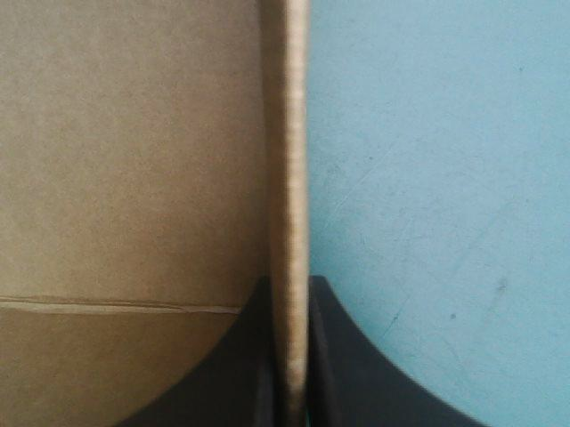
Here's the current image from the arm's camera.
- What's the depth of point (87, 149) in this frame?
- 16.9 cm.
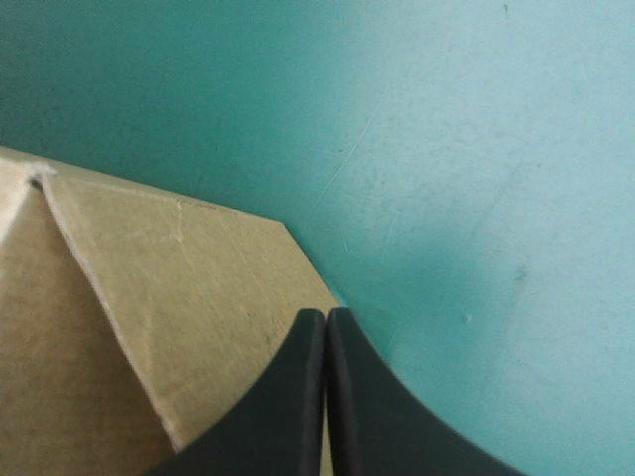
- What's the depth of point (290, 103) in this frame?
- 28.9 cm.
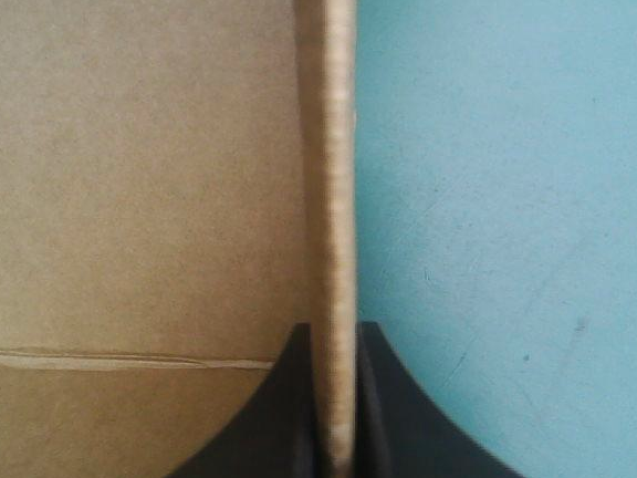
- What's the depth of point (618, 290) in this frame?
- 33.2 cm.
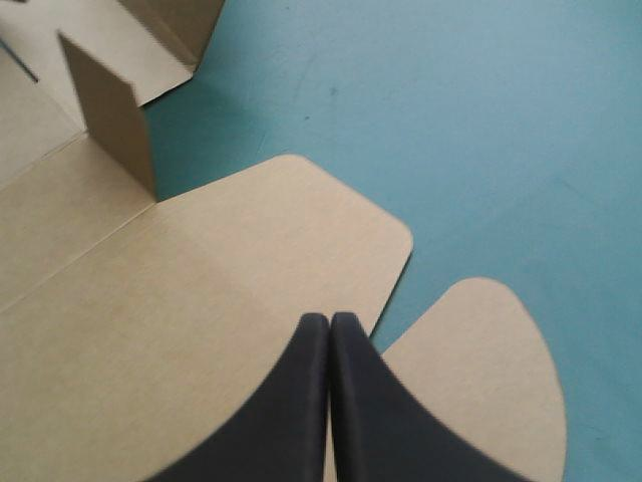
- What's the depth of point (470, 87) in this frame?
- 40.4 cm.
